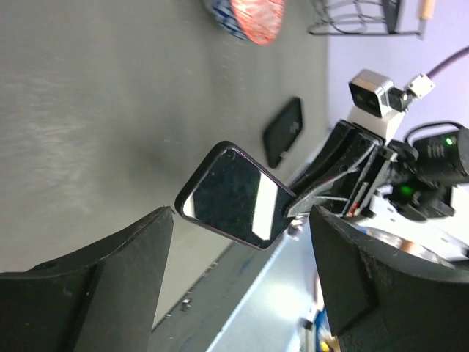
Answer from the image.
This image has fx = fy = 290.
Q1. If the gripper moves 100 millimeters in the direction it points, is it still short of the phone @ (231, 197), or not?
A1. No.

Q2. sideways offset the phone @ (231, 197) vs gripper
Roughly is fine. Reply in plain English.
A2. 7 millimeters to the left.

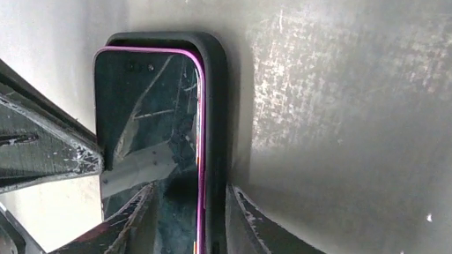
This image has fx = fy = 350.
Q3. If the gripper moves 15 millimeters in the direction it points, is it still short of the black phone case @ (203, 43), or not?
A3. Yes.

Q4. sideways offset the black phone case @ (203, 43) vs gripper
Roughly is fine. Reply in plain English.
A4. 5 millimeters to the right.

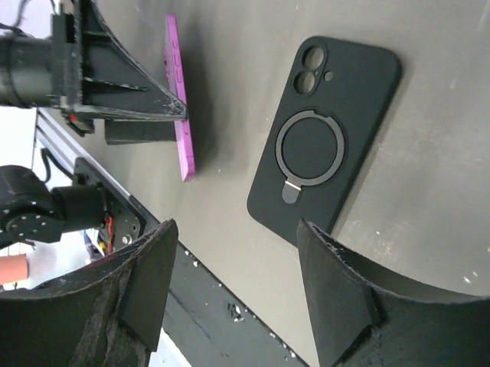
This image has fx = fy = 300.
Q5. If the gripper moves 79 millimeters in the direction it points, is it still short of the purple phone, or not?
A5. Yes.

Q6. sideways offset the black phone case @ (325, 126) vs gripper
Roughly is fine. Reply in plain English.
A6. 61 millimeters to the right.

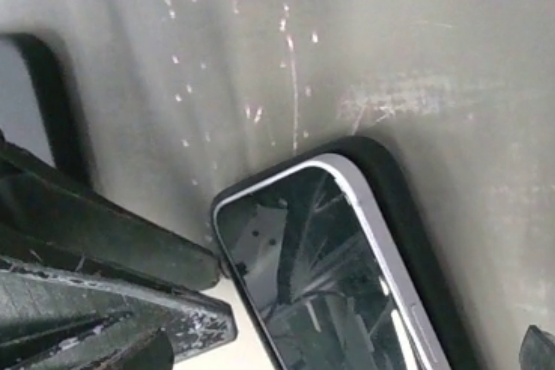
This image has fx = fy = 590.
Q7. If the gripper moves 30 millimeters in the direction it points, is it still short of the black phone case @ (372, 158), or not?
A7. Yes.

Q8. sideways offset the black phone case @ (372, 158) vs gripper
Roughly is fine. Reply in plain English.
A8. 7 millimeters to the right.

